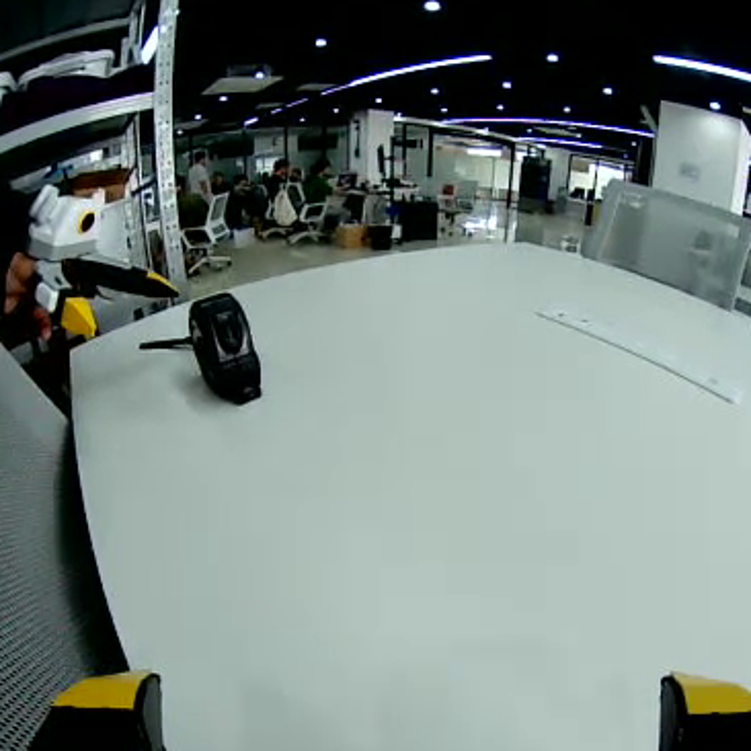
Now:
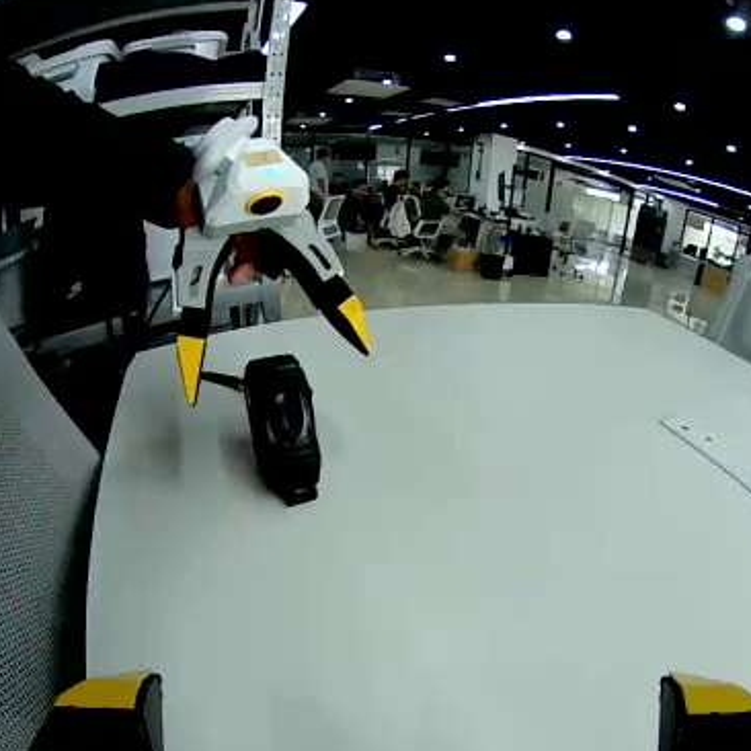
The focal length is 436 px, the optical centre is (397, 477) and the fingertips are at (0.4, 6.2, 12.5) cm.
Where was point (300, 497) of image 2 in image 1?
[249, 395]
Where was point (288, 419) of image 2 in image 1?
[232, 333]
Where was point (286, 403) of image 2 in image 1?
[228, 320]
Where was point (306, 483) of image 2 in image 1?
[252, 383]
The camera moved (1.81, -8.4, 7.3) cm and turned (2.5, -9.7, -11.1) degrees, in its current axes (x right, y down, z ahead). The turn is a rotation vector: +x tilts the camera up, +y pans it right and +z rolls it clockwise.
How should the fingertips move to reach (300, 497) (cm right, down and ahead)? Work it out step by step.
Same point in image 1: (249, 395)
Lens distortion: small
Without the rotation = (249, 395) rotated by (-2.5, 9.7, 11.1) degrees = (344, 398)
Parallax in y = 398 - 497 = -99 px
Pixels from centre = 398 - 477 = -79 px
Depth = (focal length * move down - pixels from centre * move ahead) / parallax = (436 * (-8.4) - (-79) * 7.3) / (-99) = (-3662.4 - (-576.7)) / (-99) = -3085.7 / (-99) = 31.2 cm
Right of the camera = (x - centre x) * depth / focal length = (300 - 397) * 31.2 / 436 = -6.9 cm
Down from the camera = (y - centre y) * depth / focal length = (497 - 477) * 31.2 / 436 = 1.4 cm
Offset = (right, down, depth) - fingertips = (-6.9, 1.4, 31.2) - (0.4, 6.2, 12.5) = (-7.3, -4.8, 18.7) cm
Between the fingers? no
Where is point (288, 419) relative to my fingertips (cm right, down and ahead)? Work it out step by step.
Same point in image 1: (232, 333)
Lens distortion: too large to triangulate
Depth: about 29.7 cm
Right of the camera: about -7.6 cm
Down from the camera: about -4.1 cm
Offset = (right, down, depth) - fingertips = (-7.6, -4.1, 29.7) - (0.4, 6.2, 12.5) = (-8.0, -10.3, 17.2) cm
Between the fingers? no
